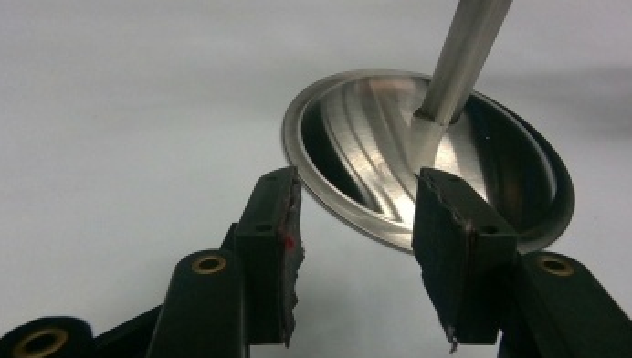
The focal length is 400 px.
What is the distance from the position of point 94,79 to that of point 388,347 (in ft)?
0.642

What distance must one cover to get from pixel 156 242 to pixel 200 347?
100 mm

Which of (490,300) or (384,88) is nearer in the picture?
(490,300)

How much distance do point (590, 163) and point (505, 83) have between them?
0.084 meters

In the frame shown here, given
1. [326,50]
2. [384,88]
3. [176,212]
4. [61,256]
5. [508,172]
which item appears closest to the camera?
[61,256]

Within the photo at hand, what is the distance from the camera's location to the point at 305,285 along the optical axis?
13.7 centimetres

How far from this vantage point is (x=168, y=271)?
0.134 meters

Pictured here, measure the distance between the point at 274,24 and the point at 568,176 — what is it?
215mm

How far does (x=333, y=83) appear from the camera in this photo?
23.0 cm

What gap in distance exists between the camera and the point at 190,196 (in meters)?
0.160

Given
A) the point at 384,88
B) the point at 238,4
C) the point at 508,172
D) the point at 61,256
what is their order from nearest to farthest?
the point at 61,256
the point at 508,172
the point at 384,88
the point at 238,4

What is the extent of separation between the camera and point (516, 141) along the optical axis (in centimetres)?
21.0

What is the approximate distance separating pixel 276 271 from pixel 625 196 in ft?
0.679

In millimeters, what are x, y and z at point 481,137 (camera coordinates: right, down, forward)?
(87, -21, 207)

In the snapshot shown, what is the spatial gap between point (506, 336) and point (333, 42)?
0.246m

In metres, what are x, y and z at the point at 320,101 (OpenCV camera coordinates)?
(0.003, -0.042, 0.214)

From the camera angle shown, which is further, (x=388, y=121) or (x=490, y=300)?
(x=388, y=121)

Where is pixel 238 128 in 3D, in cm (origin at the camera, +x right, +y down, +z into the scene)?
(-3.8, -2.5, 19.6)

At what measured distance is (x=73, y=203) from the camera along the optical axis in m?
0.150

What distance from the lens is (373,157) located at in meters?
0.184

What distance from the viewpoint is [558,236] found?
0.550ft

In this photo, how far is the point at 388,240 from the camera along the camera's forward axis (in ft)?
0.505

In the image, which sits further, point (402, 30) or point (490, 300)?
point (402, 30)
